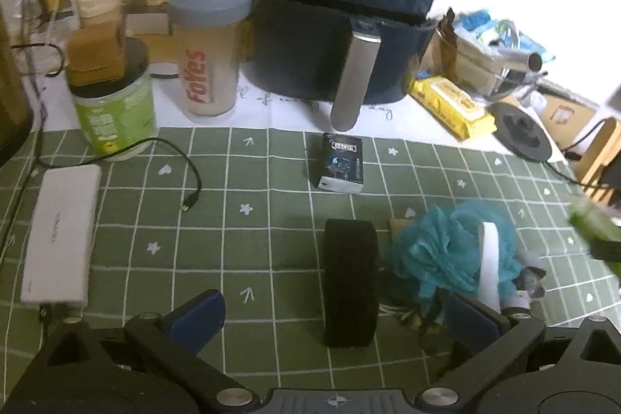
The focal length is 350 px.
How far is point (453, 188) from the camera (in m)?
0.462
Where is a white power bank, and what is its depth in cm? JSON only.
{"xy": [61, 234], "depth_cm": 27.0}
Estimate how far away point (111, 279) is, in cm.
28.6
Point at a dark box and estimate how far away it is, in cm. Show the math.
Pixel: (339, 164)
Edge pixels: (322, 161), (362, 165)
Size in pixels = sqrt((362 - 322)**2 + (165 - 161)**2) = 40 px
Real size ~ 4.8 cm
Depth = focal length * real size / size in pixels = 350 * 4.8 / 40 = 42.0 cm
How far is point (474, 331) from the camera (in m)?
0.114
